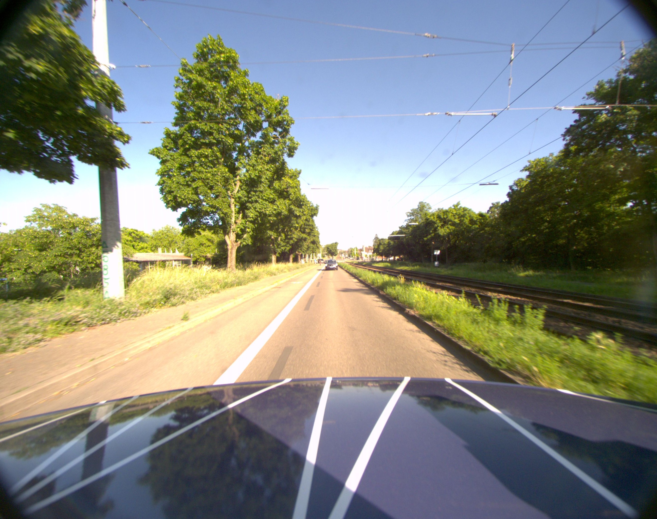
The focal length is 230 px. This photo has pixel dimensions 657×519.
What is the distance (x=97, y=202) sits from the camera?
6.83m

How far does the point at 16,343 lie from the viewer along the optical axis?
13.6 ft

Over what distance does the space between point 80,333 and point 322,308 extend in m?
5.92

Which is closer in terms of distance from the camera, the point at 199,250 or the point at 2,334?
the point at 2,334

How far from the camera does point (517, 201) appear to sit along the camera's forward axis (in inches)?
890

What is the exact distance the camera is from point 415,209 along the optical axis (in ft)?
192

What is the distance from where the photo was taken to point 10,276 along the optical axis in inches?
982

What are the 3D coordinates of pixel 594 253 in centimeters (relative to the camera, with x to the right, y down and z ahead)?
(2510, -78, 2188)

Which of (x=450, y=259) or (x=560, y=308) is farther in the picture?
(x=450, y=259)

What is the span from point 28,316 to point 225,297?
526 centimetres

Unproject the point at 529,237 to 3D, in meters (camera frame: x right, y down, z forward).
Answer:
(25.73, -3.15, 29.70)

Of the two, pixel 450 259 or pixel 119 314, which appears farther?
pixel 450 259

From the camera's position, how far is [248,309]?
840 cm

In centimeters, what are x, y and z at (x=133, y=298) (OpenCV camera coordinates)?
(-594, 109, 698)

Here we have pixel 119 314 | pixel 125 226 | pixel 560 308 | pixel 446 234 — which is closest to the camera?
pixel 119 314

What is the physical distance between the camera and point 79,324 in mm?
4915

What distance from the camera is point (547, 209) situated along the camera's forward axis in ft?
79.5

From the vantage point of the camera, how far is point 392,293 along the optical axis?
845 centimetres

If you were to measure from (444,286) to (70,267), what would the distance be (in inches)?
1490

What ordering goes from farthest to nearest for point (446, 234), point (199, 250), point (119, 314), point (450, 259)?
point (450, 259)
point (199, 250)
point (446, 234)
point (119, 314)

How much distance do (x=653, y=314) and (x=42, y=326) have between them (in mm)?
14780

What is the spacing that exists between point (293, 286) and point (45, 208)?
32998mm

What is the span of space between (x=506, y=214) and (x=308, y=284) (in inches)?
885
